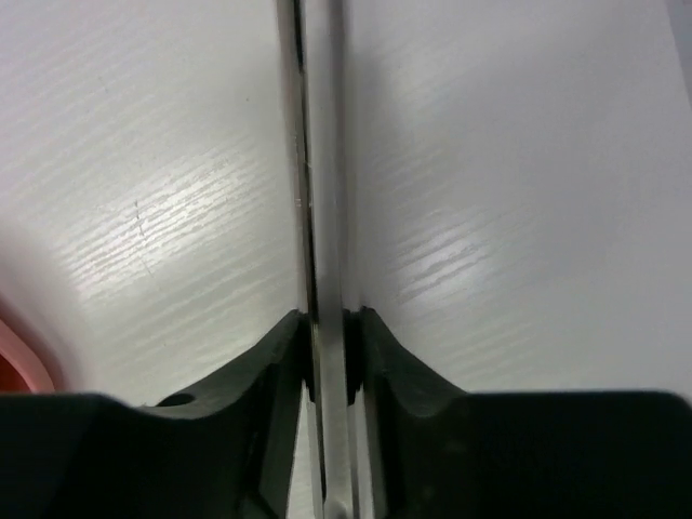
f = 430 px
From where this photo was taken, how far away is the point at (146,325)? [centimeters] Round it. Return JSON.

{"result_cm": 15}

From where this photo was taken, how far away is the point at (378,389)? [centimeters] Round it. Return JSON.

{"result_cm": 8}

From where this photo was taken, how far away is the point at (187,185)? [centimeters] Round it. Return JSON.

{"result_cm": 13}

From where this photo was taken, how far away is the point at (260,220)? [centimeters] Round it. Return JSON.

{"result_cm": 14}

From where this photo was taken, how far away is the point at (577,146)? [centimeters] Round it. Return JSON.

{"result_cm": 13}

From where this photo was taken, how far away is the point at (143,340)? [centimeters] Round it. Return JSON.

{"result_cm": 15}

